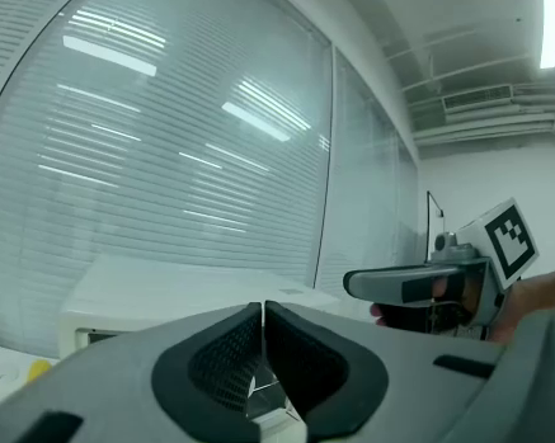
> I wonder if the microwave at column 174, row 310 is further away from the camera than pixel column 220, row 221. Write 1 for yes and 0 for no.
0
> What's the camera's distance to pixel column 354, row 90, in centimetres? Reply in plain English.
The camera sees pixel column 354, row 90 at a depth of 107.6 centimetres.
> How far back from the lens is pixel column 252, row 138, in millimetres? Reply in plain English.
From where the picture was taken, pixel column 252, row 138 is about 552 millimetres away.
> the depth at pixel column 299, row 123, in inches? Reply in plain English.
Pixel column 299, row 123 lies at roughly 27.2 inches from the camera.
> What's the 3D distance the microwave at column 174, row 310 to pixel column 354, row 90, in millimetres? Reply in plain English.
Pixel column 354, row 90 lies at a distance from the microwave at column 174, row 310 of about 1451 millimetres.
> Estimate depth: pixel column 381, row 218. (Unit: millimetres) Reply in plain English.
The range from the camera to pixel column 381, row 218 is 1294 millimetres.
